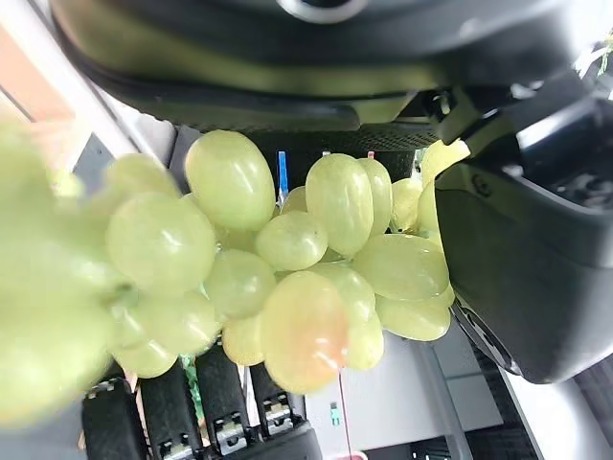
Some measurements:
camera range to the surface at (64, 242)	6.1 centimeters
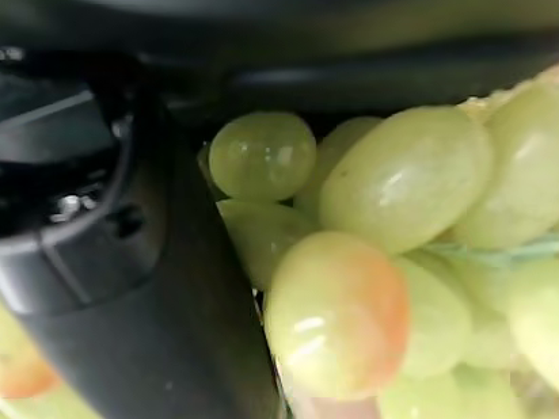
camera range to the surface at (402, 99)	7.5 centimeters
